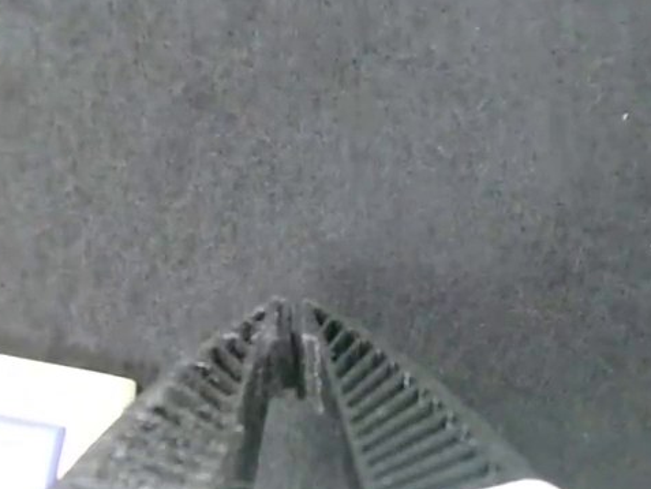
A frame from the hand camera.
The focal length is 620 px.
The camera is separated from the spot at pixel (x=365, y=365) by 4.2 in.
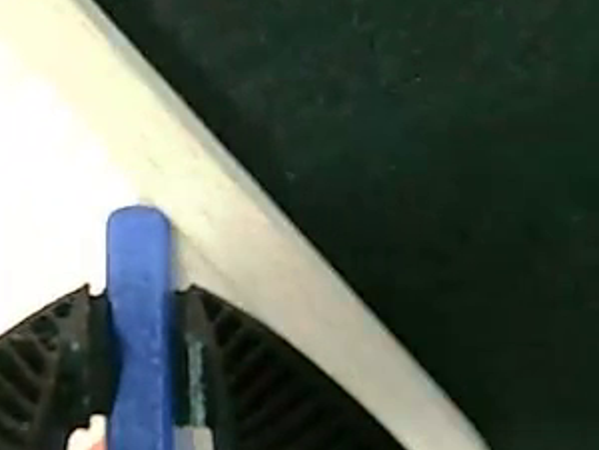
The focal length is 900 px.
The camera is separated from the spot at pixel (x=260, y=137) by 5.1 in.
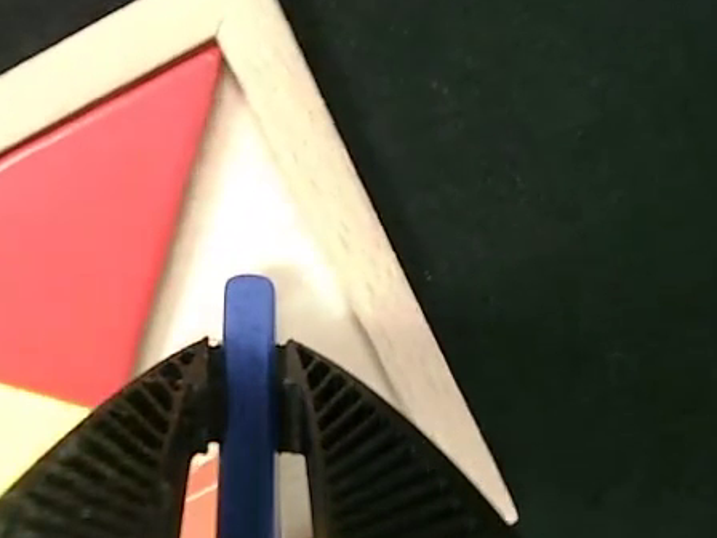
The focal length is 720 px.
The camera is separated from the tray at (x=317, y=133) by 4.9 in.
